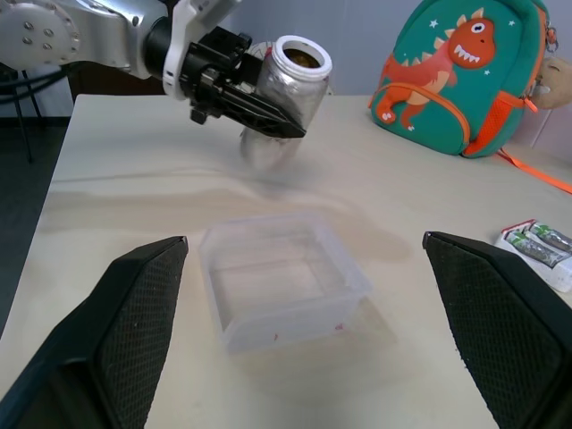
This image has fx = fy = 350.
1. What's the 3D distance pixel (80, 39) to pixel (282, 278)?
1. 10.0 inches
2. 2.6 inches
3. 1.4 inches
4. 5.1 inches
1. 10.0 inches
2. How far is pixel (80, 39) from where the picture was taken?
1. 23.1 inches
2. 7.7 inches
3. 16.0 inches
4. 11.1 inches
4. 11.1 inches
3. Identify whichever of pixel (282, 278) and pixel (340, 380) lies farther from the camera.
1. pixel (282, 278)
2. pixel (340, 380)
1. pixel (282, 278)
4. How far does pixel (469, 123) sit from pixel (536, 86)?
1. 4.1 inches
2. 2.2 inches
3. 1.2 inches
1. 4.1 inches
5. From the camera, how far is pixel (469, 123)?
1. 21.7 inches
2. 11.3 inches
1. 21.7 inches
